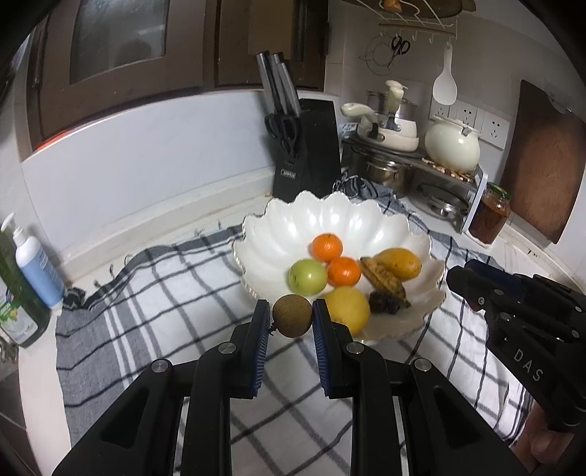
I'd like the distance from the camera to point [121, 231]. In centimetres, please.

33.3 centimetres

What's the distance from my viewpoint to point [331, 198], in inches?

15.4 inches

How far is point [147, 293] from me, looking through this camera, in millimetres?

285 millimetres

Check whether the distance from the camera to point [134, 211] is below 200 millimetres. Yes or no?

no

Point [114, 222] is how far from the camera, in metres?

0.323 metres

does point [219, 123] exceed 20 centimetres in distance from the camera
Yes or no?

yes

